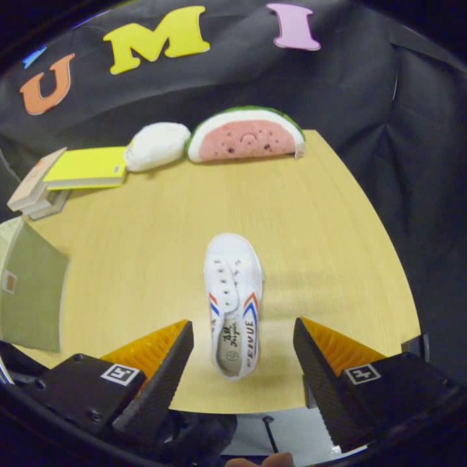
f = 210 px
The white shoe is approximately 6 cm in width.
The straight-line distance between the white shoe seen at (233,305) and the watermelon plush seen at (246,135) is 40 cm.
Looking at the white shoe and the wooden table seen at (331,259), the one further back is the wooden table.
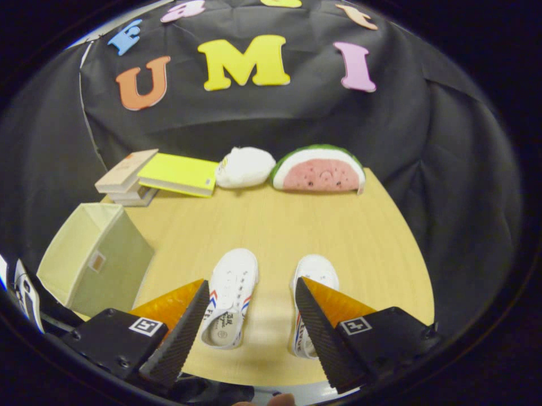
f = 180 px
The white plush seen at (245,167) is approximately 18 cm in width.
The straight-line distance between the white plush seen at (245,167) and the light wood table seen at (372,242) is 41 cm.
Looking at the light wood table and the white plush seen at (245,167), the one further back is the white plush.
